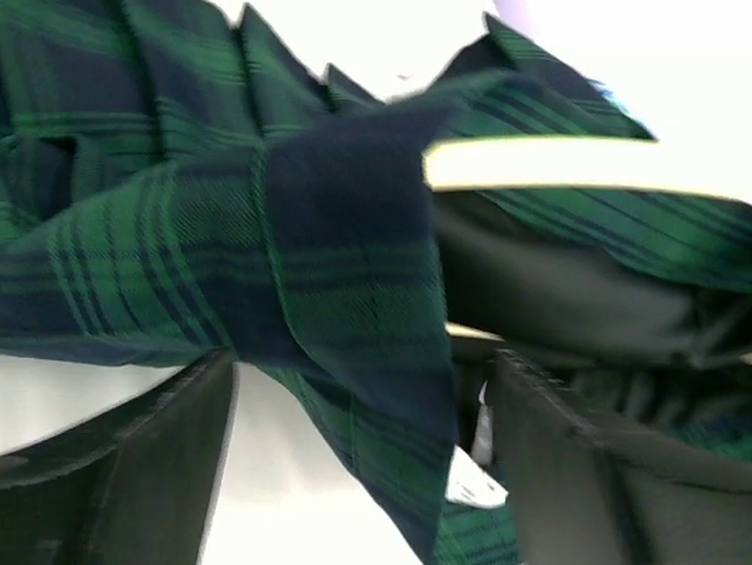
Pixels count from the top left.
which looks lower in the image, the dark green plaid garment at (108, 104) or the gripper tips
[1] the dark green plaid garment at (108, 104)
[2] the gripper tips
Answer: [2] the gripper tips
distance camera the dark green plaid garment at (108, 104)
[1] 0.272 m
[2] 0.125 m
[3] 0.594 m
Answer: [1] 0.272 m
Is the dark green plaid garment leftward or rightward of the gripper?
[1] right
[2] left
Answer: [2] left
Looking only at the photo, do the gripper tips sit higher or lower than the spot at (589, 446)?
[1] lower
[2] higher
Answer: [2] higher
